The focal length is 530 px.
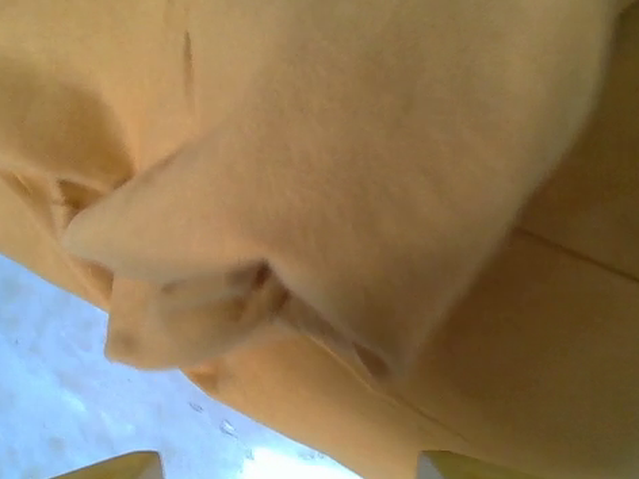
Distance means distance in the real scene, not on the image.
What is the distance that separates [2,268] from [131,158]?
17.9 centimetres

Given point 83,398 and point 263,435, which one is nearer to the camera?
point 263,435

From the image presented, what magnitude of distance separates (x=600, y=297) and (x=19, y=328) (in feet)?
0.793

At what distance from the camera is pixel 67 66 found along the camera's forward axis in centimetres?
10.9

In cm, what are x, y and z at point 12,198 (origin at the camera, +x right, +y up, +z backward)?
(-10.6, 1.4, -17.9)

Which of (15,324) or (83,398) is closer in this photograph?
(83,398)

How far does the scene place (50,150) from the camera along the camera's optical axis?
0.366ft

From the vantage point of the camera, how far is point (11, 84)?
11.0 cm

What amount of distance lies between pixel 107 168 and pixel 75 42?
26 mm

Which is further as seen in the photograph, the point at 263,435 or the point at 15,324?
the point at 15,324

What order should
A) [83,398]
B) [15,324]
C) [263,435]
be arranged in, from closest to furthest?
[263,435], [83,398], [15,324]

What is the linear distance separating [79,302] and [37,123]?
0.135 m

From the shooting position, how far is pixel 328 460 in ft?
0.551

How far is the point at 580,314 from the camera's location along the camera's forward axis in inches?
4.54

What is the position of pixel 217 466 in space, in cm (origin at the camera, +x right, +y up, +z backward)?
(-3.8, -8.4, -18.9)

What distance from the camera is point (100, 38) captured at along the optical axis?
105 millimetres

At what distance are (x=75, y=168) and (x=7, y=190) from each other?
0.278 feet

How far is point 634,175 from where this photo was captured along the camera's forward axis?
11.4cm

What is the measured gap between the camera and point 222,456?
18.8 centimetres

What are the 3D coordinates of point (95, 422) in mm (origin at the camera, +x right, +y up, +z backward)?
(-96, -79, -217)

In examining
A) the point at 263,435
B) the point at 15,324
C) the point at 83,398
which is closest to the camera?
the point at 263,435

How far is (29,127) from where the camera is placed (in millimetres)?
110

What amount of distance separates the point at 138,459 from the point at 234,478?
11.6cm
